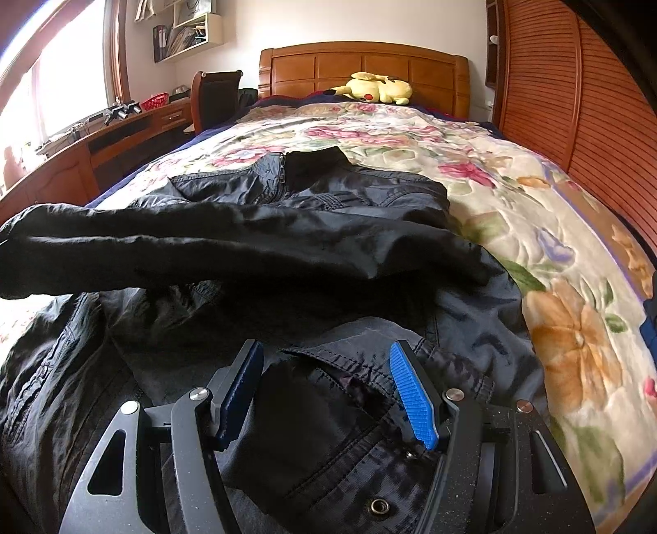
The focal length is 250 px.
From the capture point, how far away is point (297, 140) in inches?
23.78

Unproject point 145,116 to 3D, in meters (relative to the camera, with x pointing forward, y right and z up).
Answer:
(0.962, -1.017, 0.938)

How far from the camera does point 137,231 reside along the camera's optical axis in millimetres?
152

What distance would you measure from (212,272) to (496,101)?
1640mm

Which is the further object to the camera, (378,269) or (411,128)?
(411,128)

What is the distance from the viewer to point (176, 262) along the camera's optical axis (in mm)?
145

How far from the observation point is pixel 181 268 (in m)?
0.146

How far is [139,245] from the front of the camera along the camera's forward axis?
136 mm

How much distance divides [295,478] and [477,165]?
0.608 meters

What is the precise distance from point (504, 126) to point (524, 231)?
128.9 cm

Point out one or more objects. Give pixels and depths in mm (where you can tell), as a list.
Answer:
- wooden headboard (361, 62): 1180 mm
- chair (216, 99): 986 mm
- desk (103, 136)
- jacket (349, 189)
- yellow plush toy (378, 88): 1125 mm

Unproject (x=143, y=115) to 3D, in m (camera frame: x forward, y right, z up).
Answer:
(0.946, -1.017, 0.931)

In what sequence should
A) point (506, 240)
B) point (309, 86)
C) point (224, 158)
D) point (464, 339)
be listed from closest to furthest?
point (464, 339) → point (506, 240) → point (224, 158) → point (309, 86)

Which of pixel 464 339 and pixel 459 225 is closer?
pixel 464 339

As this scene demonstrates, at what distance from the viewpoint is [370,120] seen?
0.963 meters

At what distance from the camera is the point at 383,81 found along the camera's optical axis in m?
1.138

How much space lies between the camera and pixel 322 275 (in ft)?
0.531

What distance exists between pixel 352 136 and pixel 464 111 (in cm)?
123.3
